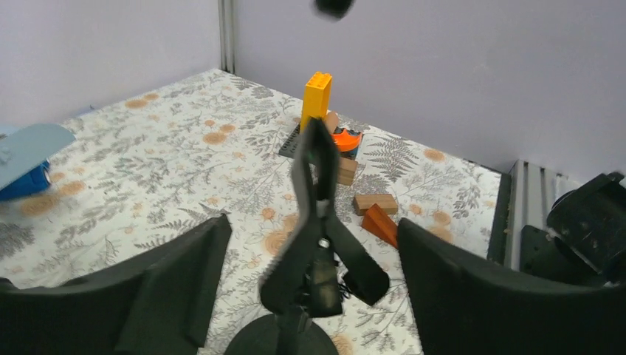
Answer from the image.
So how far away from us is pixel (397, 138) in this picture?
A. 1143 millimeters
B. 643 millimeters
B
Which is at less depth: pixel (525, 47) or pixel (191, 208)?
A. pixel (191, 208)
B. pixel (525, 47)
A
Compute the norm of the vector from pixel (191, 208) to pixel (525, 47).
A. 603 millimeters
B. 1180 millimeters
A
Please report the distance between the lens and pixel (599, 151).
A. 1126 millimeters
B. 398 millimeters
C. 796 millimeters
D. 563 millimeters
D
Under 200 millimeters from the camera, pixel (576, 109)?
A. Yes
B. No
B
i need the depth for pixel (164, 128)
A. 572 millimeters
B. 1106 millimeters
A
